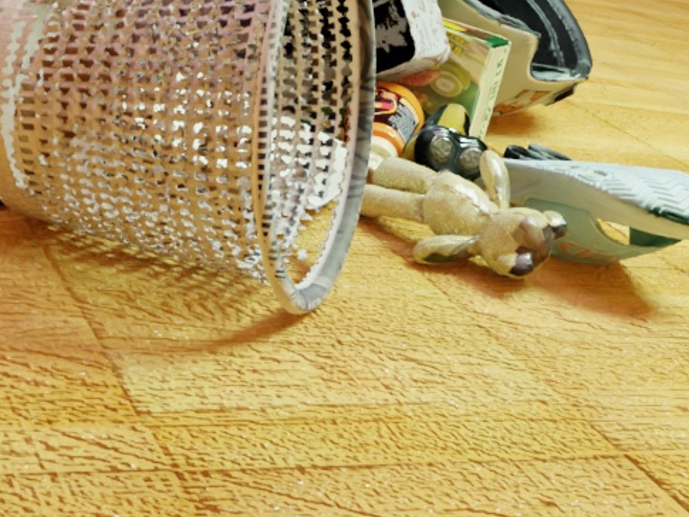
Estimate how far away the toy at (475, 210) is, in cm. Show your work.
Opposite edges: (363, 193), (565, 224)
Physical span ≈ 14.2 cm
Apparent span = √((565 − 363)² + (224 − 193)²) = 204 px
Focal length ≈ 1300 px
Depth = focal length × physical span ÷ apparent span = 1300 × 14.2 ÷ 204 = 90.5 cm
